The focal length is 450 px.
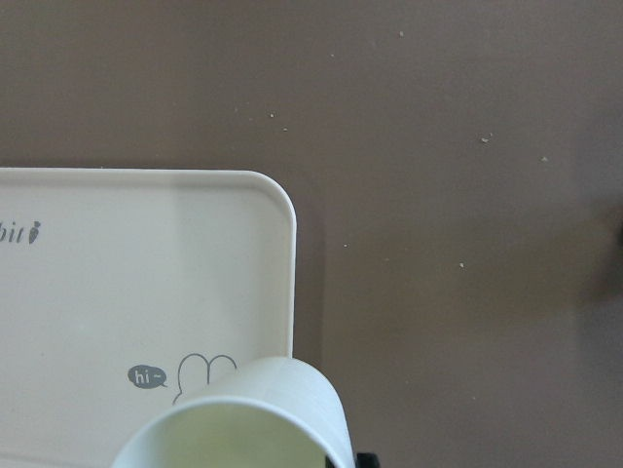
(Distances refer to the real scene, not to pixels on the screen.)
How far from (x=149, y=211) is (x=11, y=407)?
0.18 m

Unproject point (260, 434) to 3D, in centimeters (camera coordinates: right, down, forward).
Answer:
(-2.3, 8.9, 19.8)

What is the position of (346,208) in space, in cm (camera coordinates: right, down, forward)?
(2.1, -1.6, 28.7)

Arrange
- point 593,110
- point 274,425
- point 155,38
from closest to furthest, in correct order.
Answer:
point 274,425, point 593,110, point 155,38

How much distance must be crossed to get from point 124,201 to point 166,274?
0.06m

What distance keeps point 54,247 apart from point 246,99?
17.3 cm

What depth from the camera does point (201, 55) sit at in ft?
1.00

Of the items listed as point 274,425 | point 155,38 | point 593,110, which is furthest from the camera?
point 155,38

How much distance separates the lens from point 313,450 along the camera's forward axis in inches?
7.72

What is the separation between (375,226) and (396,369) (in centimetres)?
9.0

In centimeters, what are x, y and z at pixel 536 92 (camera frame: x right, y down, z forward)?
(13.3, -8.3, 26.7)

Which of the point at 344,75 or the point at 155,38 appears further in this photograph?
the point at 155,38

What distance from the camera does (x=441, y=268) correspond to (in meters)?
0.28

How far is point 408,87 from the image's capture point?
280 mm

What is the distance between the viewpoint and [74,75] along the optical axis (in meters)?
0.32

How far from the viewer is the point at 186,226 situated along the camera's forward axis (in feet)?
1.00

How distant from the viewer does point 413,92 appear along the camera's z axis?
0.28 m

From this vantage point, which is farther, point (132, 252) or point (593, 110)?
point (132, 252)

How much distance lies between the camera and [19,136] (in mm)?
328

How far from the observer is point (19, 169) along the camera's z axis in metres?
0.32

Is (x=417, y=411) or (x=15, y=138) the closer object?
(x=417, y=411)

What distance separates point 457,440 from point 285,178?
0.20 m

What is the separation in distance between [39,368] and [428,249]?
11.28 inches
